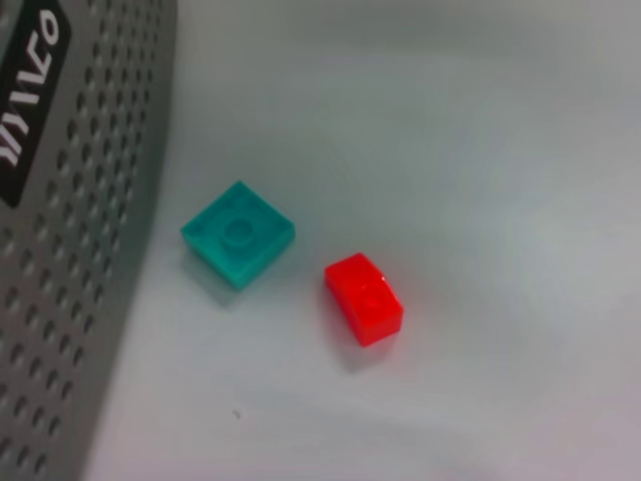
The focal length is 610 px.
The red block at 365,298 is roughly 2 cm across.
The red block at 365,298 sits 21 cm from the camera.
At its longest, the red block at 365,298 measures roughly 3 cm.
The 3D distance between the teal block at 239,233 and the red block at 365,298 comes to 6 cm.
